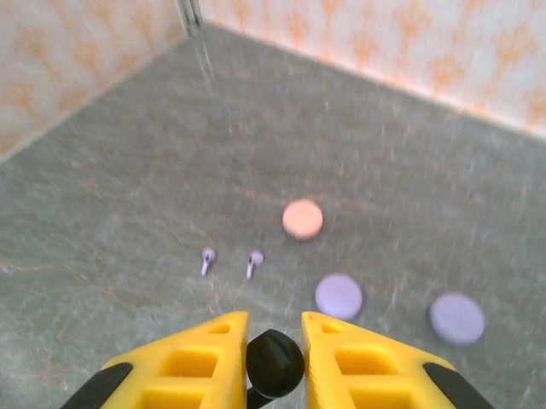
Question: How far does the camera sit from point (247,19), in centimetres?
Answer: about 69.4 centimetres

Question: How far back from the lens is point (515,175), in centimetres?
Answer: about 44.0 centimetres

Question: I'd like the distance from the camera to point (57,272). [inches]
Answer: about 16.2 inches

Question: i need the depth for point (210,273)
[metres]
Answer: about 0.394 metres

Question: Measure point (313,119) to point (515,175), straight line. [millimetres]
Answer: about 292 millimetres

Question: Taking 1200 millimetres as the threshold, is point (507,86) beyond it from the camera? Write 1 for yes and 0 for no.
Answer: 0

